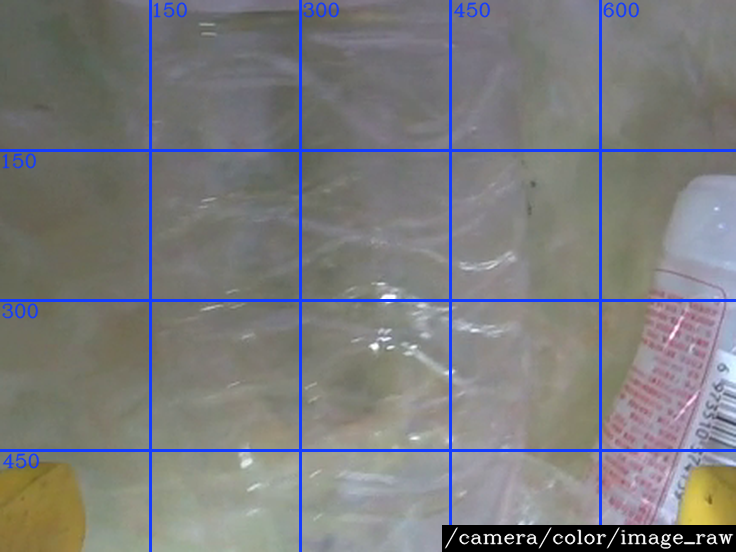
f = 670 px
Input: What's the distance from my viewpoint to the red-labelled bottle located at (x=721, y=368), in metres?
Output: 0.172 m
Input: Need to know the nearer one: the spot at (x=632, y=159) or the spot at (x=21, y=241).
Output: The spot at (x=21, y=241)
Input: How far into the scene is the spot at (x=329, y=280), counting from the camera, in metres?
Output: 0.160 m
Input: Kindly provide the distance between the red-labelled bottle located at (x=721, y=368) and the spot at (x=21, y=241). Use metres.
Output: 0.165 m
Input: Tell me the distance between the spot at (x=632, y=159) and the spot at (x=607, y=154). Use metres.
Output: 0.012 m
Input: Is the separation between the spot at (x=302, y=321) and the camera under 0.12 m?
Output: No
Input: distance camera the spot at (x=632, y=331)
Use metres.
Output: 0.222 m
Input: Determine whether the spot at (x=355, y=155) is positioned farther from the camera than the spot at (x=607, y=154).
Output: No
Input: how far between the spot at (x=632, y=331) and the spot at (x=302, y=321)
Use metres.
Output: 0.122 m
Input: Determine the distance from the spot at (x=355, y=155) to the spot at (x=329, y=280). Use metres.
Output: 0.030 m
